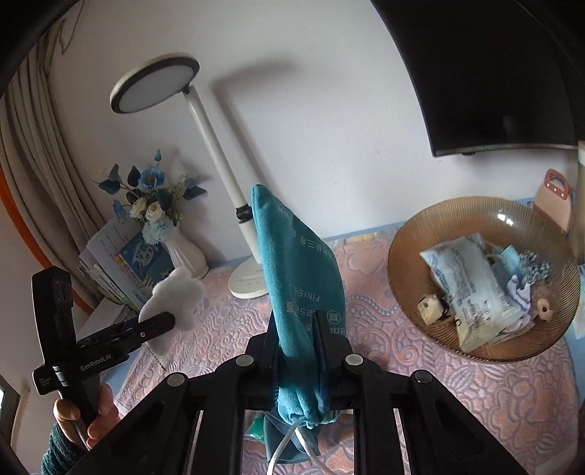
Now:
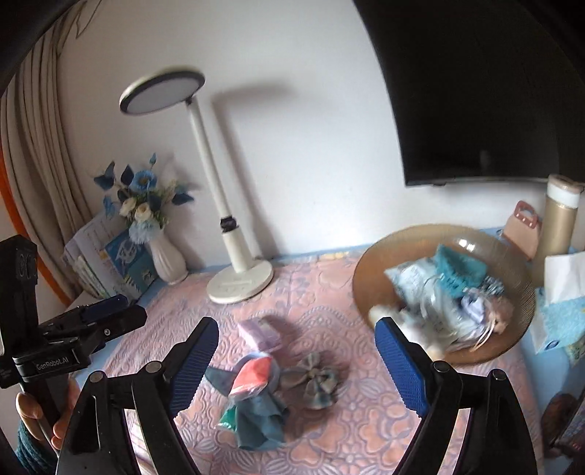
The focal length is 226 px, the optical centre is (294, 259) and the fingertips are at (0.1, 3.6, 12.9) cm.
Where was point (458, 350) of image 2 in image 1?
[503, 342]
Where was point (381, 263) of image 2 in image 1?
[416, 244]
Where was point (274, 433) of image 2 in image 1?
[305, 443]
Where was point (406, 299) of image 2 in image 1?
[447, 284]
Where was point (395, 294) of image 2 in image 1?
[434, 279]
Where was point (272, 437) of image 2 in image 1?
[303, 449]
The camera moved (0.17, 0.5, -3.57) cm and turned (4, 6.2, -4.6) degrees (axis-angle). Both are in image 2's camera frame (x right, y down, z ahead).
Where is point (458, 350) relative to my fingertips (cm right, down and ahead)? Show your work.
In image 1: (503, 342)
Lens distortion: too large to triangulate
Depth by eye ≈ 19.9 cm
Right of the camera ≈ 19.3 cm
Down from the camera ≈ 10.8 cm
From the fingertips = (right, down, depth) - fingertips = (19.3, 10.8, 19.9) - (0.1, 3.6, 12.9) = (19.2, 7.2, 7.0) cm
Is that point where the fingertips would close? no
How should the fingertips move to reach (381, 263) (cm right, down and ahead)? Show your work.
In image 1: (416, 244)
Lens distortion: too large to triangulate
Depth by eye ≈ 34.3 cm
Right of the camera ≈ 13.9 cm
Down from the camera ≈ 0.6 cm
From the fingertips = (right, down, depth) - fingertips = (13.9, 0.6, 34.3) - (0.1, 3.6, 12.9) = (13.8, -3.0, 21.4) cm
Is that point where the fingertips would close? no
